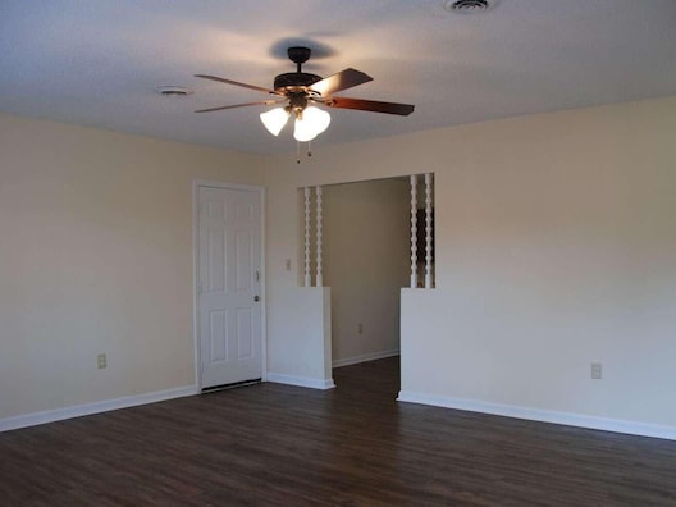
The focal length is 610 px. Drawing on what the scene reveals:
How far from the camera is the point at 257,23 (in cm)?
295

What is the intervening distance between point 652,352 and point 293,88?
310 cm

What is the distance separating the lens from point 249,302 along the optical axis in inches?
254

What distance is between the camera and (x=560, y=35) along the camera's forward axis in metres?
3.06

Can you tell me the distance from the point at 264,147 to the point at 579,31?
3.70 m

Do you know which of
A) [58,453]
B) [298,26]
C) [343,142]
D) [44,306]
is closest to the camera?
[298,26]

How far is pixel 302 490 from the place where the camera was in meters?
3.38

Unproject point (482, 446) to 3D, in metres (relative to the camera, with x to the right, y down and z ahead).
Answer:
(0.98, 1.32, 4.11)

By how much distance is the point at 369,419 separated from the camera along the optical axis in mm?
4869

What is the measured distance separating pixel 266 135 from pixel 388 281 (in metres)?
3.09

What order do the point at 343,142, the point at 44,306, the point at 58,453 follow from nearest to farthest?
the point at 58,453, the point at 44,306, the point at 343,142

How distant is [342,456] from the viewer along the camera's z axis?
3953mm

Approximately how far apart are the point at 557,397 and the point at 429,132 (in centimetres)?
247

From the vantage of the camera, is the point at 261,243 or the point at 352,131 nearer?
the point at 352,131

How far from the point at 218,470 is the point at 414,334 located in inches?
90.4

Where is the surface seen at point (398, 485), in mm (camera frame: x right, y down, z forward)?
(344, 1312, 3419)

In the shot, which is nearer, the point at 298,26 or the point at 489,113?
the point at 298,26

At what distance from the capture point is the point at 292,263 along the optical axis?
6.42 metres

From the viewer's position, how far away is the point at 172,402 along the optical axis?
5577 mm

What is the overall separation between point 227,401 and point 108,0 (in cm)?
381

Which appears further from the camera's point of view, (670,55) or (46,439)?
(46,439)

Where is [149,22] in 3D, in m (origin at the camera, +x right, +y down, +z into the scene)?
(-0.90, -1.11, 2.94)

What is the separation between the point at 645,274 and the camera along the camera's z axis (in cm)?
430
